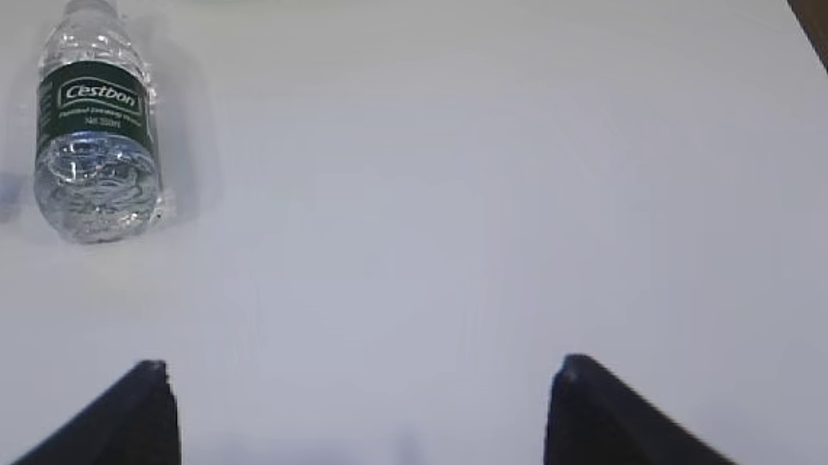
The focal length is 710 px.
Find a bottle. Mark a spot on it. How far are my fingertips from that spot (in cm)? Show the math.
Where the fingertips would meet: at (359, 378), depth ≈ 12.1 cm
Bottle: at (99, 118), depth ≈ 36.9 cm
Ahead = object depth - fingertip depth = 36.9 - 12.1 = 24.8 cm
Right of the fingertips ≈ -13.6 cm
Down from the fingertips ≈ -8.2 cm
Total distance = sqrt(ahead^2 + right^2 + down^2) = sqrt(24.8^2 + (-13.6)^2 + (-8.2)^2) = 29.4 cm
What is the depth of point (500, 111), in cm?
43.3
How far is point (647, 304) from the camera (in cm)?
35.7
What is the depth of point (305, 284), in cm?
37.2
